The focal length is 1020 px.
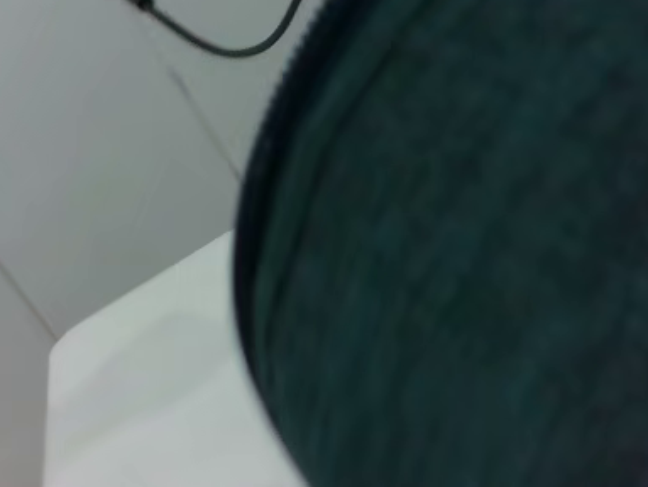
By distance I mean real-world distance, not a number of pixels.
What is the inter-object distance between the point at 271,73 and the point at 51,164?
349 millimetres

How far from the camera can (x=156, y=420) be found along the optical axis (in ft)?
1.769

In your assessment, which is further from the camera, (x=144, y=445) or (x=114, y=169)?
(x=114, y=169)

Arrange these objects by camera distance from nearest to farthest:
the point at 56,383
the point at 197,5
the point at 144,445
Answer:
the point at 144,445 < the point at 56,383 < the point at 197,5

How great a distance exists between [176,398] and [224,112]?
99.8 centimetres

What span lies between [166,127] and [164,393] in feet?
3.229

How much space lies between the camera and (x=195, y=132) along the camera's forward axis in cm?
151.0

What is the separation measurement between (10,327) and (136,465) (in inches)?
44.20

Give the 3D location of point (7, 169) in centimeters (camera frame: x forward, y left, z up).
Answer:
(148.5, 46.1, 10.7)

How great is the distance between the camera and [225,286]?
65.7 centimetres

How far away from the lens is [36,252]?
1.529 meters

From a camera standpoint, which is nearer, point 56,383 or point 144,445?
point 144,445

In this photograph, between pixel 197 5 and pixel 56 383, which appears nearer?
pixel 56 383

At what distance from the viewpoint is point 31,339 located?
1570 mm

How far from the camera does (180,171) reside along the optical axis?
1.525 meters

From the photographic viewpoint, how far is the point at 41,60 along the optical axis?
144.6 cm

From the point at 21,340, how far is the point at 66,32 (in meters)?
0.477

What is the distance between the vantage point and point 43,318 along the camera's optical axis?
1.560 m

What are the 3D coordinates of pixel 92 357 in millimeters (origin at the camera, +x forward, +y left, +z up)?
(661, 150, -74)

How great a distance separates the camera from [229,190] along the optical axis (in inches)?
60.77

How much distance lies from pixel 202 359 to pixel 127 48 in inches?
38.17

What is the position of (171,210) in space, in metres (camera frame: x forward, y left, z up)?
(1.541, 0.230, 0.050)

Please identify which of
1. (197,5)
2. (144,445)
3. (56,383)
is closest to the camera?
(144,445)
